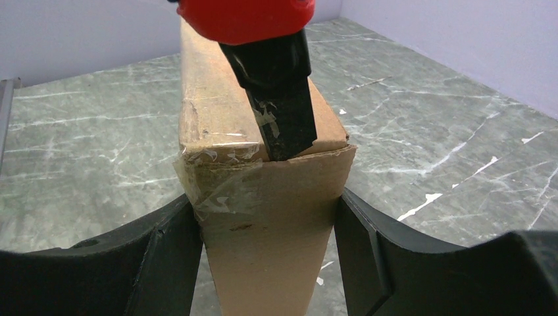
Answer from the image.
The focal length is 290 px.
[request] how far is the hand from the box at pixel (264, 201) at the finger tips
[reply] Approx. 0.04 meters
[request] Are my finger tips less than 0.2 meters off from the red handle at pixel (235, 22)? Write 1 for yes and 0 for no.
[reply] 1
